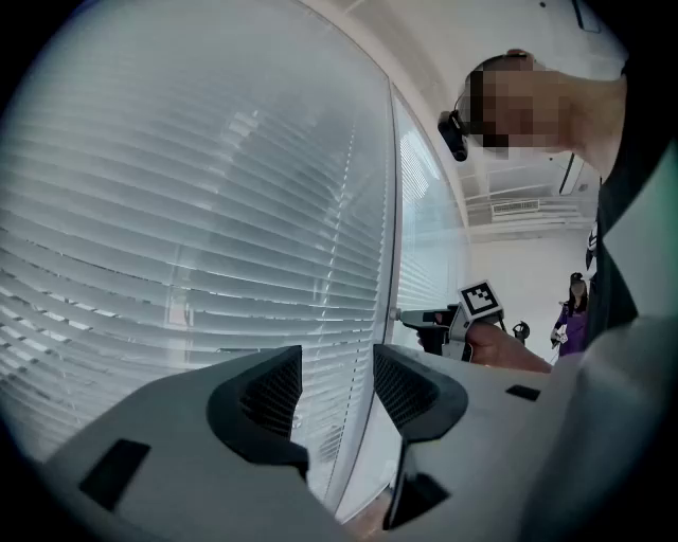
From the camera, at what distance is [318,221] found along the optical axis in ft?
0.737

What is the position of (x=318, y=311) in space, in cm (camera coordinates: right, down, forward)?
(-2.9, 6.0, 22.1)

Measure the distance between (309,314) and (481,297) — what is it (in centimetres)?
30.1

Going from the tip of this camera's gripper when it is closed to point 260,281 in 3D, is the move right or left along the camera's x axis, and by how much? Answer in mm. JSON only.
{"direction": "left", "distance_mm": 96}

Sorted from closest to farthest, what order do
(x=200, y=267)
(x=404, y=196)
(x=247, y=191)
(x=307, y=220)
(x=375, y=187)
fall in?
(x=200, y=267), (x=247, y=191), (x=307, y=220), (x=375, y=187), (x=404, y=196)

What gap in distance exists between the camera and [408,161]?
1.535 ft

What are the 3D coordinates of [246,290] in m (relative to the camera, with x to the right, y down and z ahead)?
(-0.100, 0.023, 0.159)

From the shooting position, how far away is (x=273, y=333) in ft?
0.579

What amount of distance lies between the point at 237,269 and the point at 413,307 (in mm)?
480

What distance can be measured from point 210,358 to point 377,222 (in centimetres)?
34.3

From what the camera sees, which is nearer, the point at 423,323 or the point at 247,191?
the point at 247,191

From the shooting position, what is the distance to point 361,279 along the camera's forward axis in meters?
0.283

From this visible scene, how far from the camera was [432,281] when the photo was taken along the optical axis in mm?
601

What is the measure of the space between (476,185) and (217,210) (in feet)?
10.608

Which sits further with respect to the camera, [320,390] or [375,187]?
[375,187]

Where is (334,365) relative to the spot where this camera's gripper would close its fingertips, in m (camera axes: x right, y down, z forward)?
(-0.015, 0.104, 0.127)

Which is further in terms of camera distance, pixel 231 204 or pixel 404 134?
pixel 404 134

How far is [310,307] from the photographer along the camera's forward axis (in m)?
0.213

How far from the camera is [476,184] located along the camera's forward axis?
6.313 ft

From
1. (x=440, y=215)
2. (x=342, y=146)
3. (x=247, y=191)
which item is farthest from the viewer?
(x=440, y=215)

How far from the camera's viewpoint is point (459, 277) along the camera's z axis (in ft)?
3.952

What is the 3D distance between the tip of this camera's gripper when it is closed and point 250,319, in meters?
0.117

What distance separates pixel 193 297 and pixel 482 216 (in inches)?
144.14

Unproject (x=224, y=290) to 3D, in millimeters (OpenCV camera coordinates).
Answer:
(-117, 22, 143)

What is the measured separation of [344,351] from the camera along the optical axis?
25.2 cm

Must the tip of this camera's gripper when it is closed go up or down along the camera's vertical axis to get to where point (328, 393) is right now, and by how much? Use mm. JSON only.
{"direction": "down", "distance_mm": 153}

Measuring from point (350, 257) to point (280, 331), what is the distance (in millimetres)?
157
